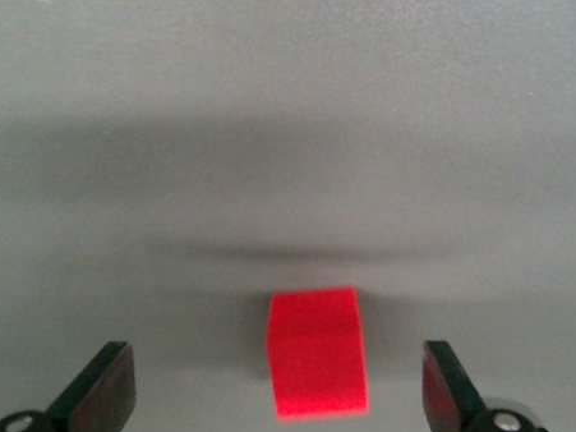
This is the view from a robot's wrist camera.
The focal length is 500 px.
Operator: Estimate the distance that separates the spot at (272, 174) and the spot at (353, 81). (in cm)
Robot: 4.7 centimetres.
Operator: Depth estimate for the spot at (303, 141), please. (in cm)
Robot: 19.0 centimetres.
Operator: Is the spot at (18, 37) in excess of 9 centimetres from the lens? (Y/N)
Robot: Y.
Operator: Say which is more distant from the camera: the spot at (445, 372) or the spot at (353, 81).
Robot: The spot at (353, 81).
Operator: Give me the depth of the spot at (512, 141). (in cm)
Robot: 18.9 centimetres.
